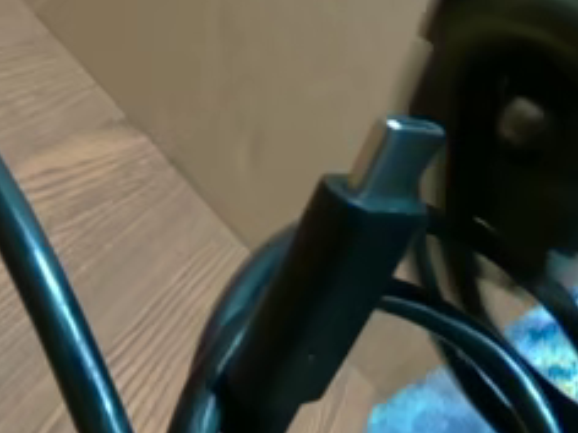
depth reading for the point at (285, 341): 9.1 centimeters
depth of the point at (331, 135): 85.0 centimeters
the point at (449, 57) or the point at (192, 311) farther away: the point at (192, 311)
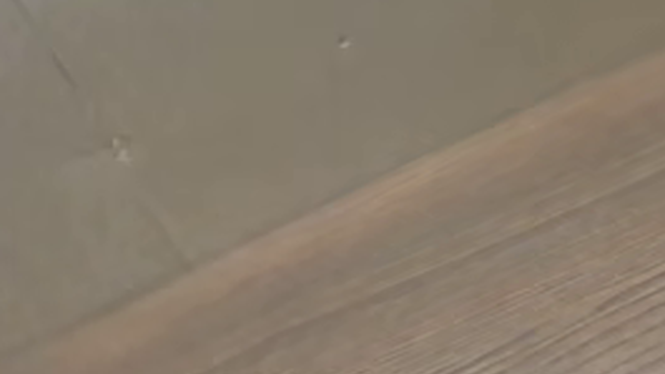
depth reading for the point at (274, 370): 48.0 centimeters
depth of the point at (6, 325): 69.1 centimeters
the point at (415, 279) or the point at (237, 109) farther away: the point at (237, 109)
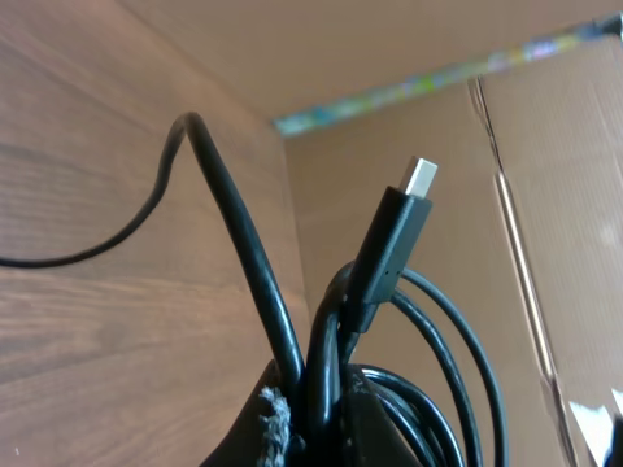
depth reading for the point at (586, 241): 73.0 centimeters
depth of the point at (317, 119): 96.5 centimeters
the point at (195, 253) or the point at (255, 48) farther away: the point at (255, 48)
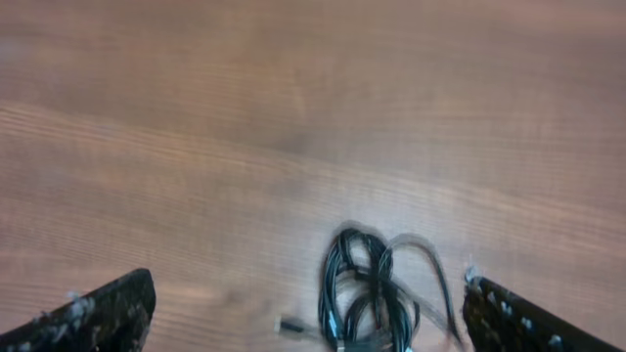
depth reading for the point at (130, 154): 37.3 centimeters
depth of the point at (58, 273): 32.1 centimeters
the point at (449, 31) or the point at (275, 177) farther away: the point at (449, 31)
